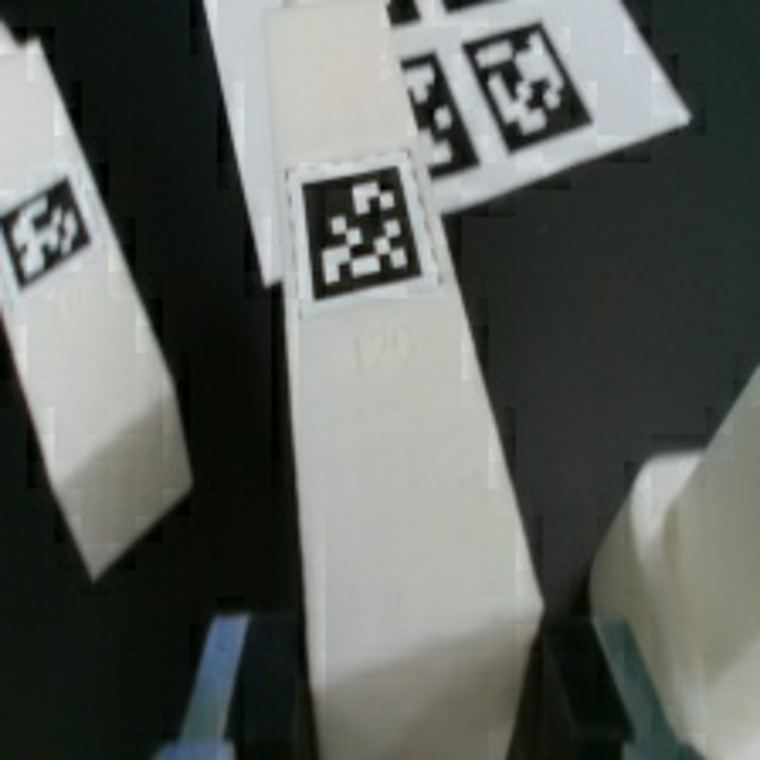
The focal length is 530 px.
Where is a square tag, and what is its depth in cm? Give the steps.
Location: (361, 225)
Endpoints: (297, 240), (421, 219)
Apparent size = sqrt((421 - 297)**2 + (240 - 219)**2) = 126 px
Real size ~ 2.4 cm
Distance from the camera = focal length * real size / apparent size = 530 * 2.4 / 126 = 10.1 cm
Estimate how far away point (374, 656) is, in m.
0.073
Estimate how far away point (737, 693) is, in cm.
12.2
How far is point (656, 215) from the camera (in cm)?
23.3
